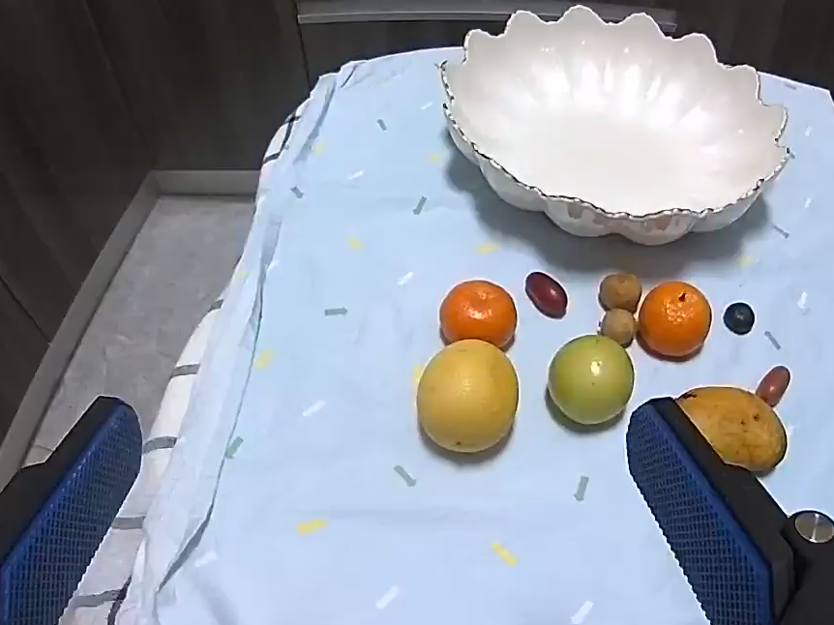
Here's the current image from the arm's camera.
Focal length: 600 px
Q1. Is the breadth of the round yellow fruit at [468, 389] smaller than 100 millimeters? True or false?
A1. true

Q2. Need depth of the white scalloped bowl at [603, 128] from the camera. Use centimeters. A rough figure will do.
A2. The camera is 50 centimeters from the white scalloped bowl at [603, 128].

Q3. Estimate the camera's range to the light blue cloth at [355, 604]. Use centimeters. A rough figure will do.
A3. I'd estimate 25 centimeters.

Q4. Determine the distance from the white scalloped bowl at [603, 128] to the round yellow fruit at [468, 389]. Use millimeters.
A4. Best guess: 313 millimeters.

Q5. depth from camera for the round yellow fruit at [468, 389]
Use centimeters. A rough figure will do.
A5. Around 28 centimeters.

